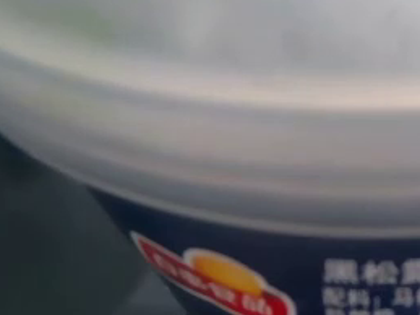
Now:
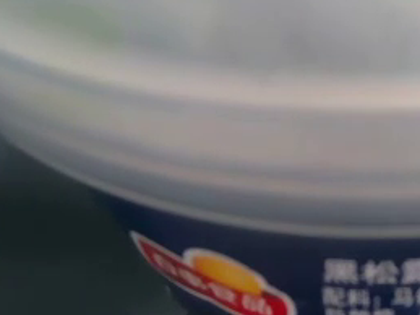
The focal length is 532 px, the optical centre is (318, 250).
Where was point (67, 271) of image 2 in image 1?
[55, 264]
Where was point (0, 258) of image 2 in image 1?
out of view
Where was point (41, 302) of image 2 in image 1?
[30, 293]
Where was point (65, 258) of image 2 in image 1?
[53, 252]
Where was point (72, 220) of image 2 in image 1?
[59, 215]
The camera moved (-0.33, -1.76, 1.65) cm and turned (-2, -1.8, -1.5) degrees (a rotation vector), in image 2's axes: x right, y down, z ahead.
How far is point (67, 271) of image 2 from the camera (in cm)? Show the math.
Match in image 1: (55, 264)
Lens distortion: small
Corrected for the turn = (55, 264) rotated by (2, 1.8, 1.5) degrees = (75, 239)
Parallax in y = 239 − 271 = -32 px
Pixels from centre = 239 − 250 = -11 px
Depth = (focal length × move down − pixels from centre × move ahead) ÷ parallax = (532 × (-1.76) − (-11) × 1.65) ÷ (-32) = (-936.32 − (-18.15)) ÷ (-32) = -918.17 ÷ (-32) = 28.7 cm
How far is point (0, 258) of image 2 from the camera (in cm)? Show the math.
Match in image 1: out of view, so can't triangulate
Depth ≈ 27.1 cm
